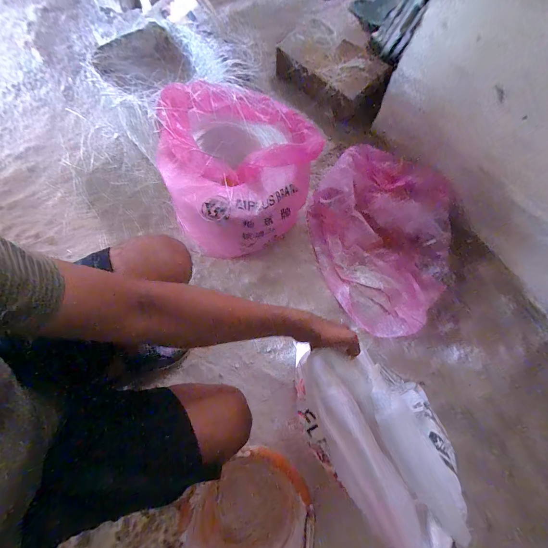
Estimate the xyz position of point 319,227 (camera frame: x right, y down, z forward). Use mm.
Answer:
(144, -146, 863)

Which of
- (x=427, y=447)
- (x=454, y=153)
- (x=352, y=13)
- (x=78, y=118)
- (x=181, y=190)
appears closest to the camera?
(x=427, y=447)

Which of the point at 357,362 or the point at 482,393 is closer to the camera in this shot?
the point at 357,362

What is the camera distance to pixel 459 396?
0.822 metres

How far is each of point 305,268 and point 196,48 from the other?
0.656 m

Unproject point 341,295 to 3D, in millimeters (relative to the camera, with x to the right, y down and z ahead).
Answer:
(201, 65, 820)

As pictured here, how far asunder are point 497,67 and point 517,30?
0.063 m

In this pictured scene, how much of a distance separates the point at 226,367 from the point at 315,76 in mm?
947

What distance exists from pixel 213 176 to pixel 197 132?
0.381ft

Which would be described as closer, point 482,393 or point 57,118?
point 482,393

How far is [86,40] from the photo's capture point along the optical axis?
36.37 inches

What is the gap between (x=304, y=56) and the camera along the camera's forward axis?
38.70 inches

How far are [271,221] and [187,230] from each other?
27.7cm

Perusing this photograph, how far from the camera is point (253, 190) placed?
0.615 metres

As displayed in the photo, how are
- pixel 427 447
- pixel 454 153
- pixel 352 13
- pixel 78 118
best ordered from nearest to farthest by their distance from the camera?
pixel 427 447 → pixel 454 153 → pixel 78 118 → pixel 352 13

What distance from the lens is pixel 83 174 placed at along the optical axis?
0.911 meters

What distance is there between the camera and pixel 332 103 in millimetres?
962

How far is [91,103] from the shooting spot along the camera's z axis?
37.62 inches

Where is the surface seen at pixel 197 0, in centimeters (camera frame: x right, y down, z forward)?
(-25.3, -90.5, 91.0)

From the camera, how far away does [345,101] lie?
0.969 metres

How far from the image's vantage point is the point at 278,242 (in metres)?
0.859

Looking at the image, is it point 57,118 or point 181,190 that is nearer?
point 181,190

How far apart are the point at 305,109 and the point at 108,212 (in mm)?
743
